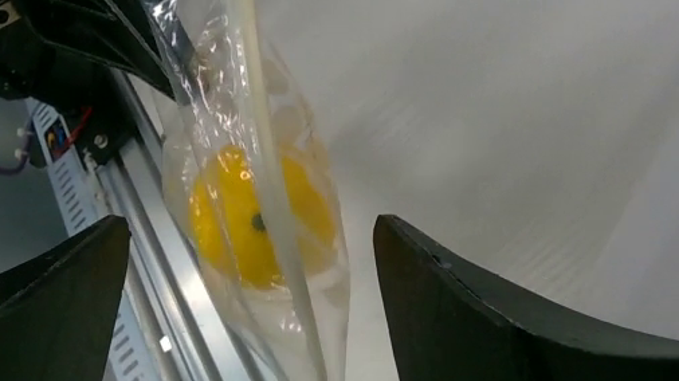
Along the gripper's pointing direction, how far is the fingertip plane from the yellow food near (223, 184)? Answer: About 0.020 metres.
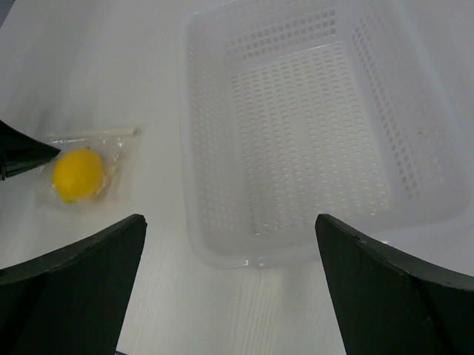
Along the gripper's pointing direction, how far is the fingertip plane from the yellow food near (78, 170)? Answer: About 0.196 metres.
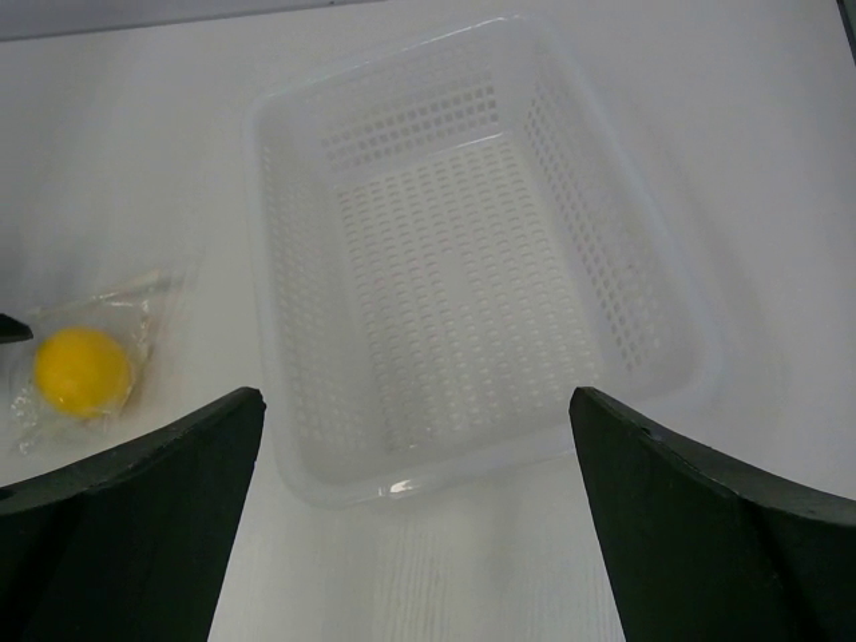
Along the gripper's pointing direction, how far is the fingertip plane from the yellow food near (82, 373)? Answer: About 0.158 metres.
